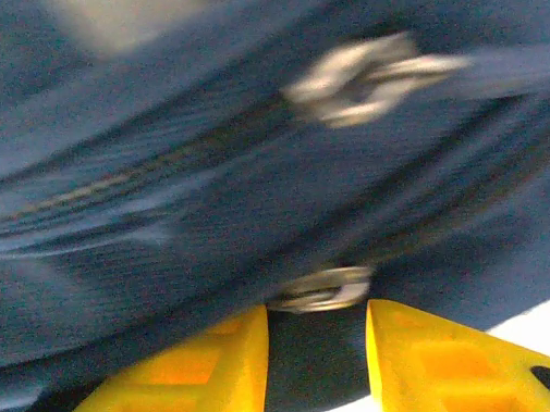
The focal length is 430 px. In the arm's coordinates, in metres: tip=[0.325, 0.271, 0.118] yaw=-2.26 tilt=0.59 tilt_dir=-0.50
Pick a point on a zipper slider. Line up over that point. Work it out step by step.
Zipper slider: pixel (318, 288)
Going straight down, the gripper lands at: (319, 324)
Offset right in the picture ~ 0.001 m
Offset up in the picture ~ 0.008 m
Picture right, in the arm's axes = (cos(yaw), sin(yaw)) = (cos(-2.26), sin(-2.26)) = (-0.636, -0.772)
Picture up, in the arm's axes = (-sin(yaw), cos(yaw)) = (0.772, -0.636)
Move = offset right * picture right + offset up * picture up = 0.001 * (-0.636, -0.772) + 0.008 * (0.772, -0.636) = (0.006, -0.006) m
New position = tip + move = (0.325, 0.271) + (0.006, -0.006) = (0.331, 0.265) m
Length of the move = sqrt(0.006**2 + (-0.006)**2) = 0.008 m
Lined up before moving (within 0.02 m)? 0.008 < 0.02, so yes
